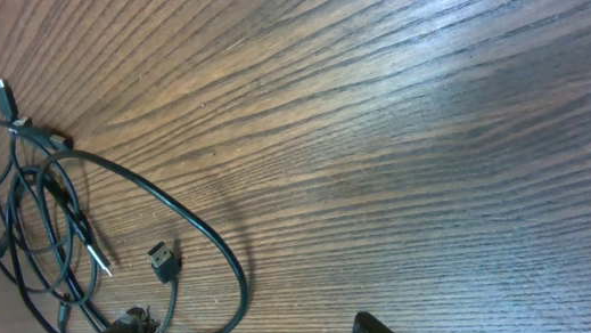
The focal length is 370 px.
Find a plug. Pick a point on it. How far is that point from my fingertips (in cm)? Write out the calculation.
Where the fingertips would meet: at (256, 330), depth ~ 9.5 cm
Plug: at (165, 264), depth ~ 24.2 cm
Forward = object depth - fingertip depth = 24.2 - 9.5 = 14.7 cm
Right of the fingertips ~ -6.0 cm
Down from the fingertips ~ 1.1 cm
Total distance = sqrt(forward**2 + right**2 + down**2) = sqrt(14.7**2 + (-6.0)**2 + 1.1**2) = 15.9 cm
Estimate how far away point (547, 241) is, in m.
0.139
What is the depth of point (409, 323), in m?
0.178
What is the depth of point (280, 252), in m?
0.204
